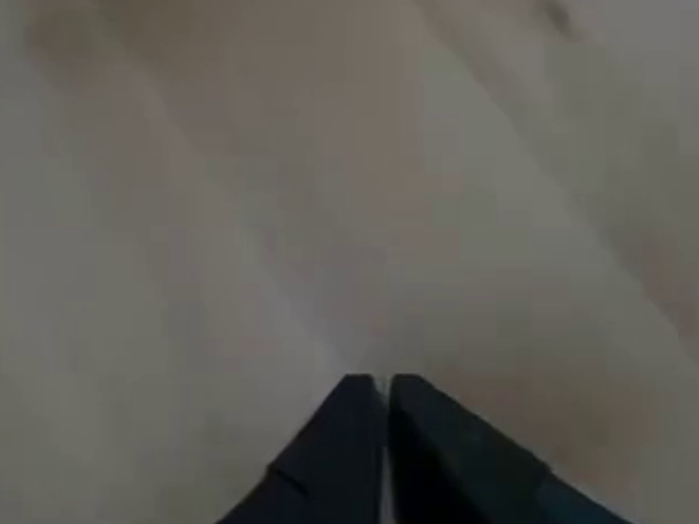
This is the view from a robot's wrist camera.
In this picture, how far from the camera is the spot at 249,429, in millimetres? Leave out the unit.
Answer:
116
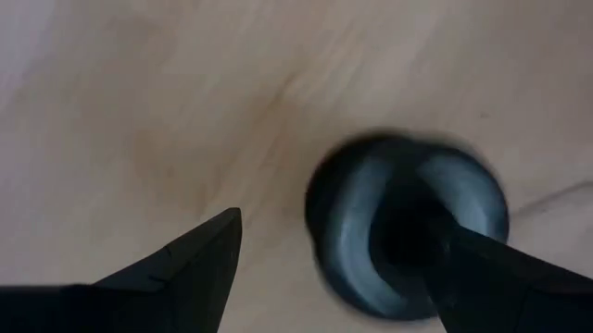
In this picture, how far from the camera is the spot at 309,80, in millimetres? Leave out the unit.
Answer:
119
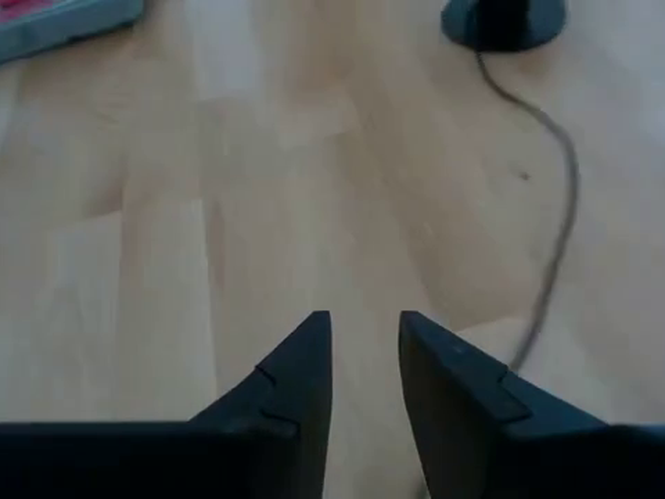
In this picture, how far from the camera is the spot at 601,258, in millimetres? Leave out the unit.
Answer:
177
